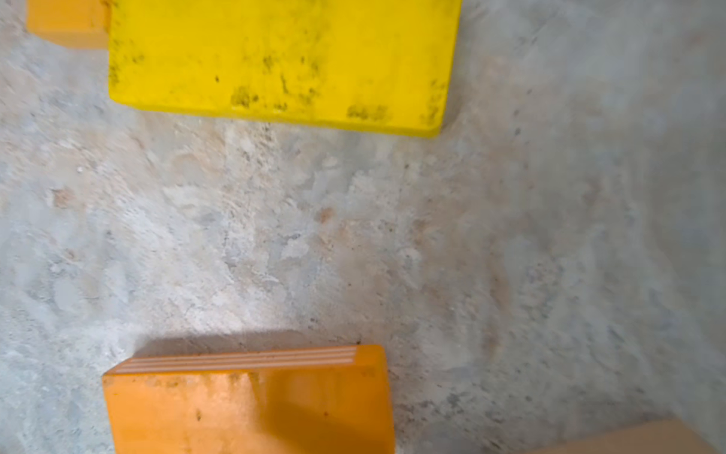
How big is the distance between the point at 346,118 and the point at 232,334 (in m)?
0.072

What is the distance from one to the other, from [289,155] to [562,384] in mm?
94

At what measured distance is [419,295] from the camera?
0.382 ft

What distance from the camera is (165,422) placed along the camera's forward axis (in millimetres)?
111

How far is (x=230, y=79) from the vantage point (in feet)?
0.336

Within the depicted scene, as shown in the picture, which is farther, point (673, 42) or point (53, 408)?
point (53, 408)

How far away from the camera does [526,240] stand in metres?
0.113

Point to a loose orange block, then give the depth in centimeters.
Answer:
[249, 405], 10.7 centimeters

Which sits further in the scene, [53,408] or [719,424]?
[53,408]

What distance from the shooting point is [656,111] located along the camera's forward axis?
108 millimetres

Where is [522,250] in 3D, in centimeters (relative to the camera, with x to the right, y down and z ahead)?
(4.0, 0.6, 11.3)

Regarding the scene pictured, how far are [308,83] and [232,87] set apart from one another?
0.020 meters

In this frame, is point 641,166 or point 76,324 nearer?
point 641,166

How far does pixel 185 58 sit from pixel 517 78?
86 mm

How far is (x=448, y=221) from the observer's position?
0.375 ft

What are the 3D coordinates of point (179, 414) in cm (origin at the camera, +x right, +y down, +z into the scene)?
(-5.4, 5.2, 11.0)

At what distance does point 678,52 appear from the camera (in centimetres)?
10.6

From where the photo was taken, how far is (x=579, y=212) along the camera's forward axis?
111 millimetres
